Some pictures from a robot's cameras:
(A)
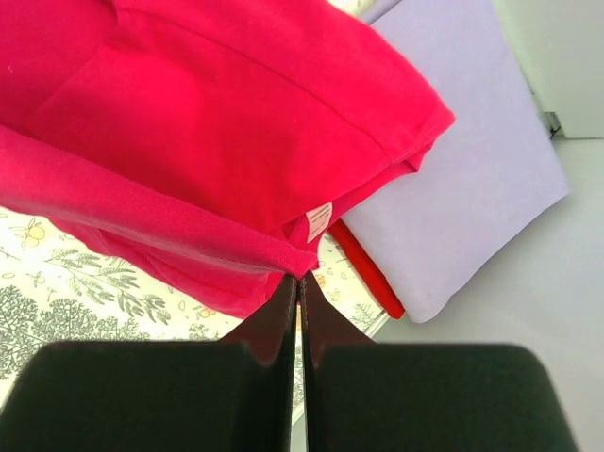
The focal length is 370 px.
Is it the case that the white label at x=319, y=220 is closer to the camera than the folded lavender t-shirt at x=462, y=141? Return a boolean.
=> True
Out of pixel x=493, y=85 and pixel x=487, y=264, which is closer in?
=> Pixel x=493, y=85
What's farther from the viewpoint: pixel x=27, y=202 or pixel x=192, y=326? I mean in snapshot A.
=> Pixel x=192, y=326
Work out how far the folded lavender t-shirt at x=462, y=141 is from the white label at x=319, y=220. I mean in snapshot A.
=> 155 mm
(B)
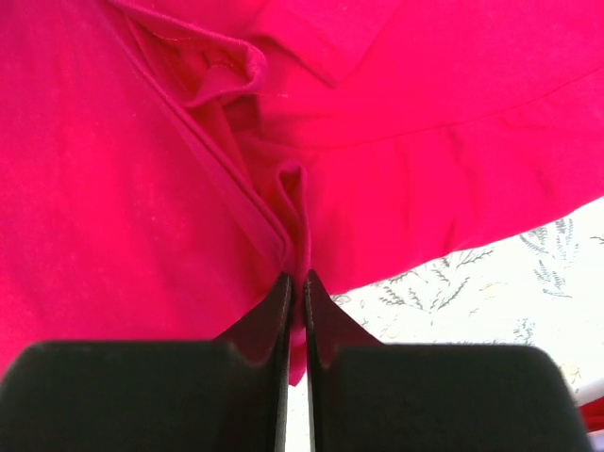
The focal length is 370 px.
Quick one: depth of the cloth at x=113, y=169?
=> 177 mm
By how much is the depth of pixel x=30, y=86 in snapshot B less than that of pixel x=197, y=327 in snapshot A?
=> 165 mm
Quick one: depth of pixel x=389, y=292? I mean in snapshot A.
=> 368 mm
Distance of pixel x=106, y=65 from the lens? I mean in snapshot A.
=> 250 mm
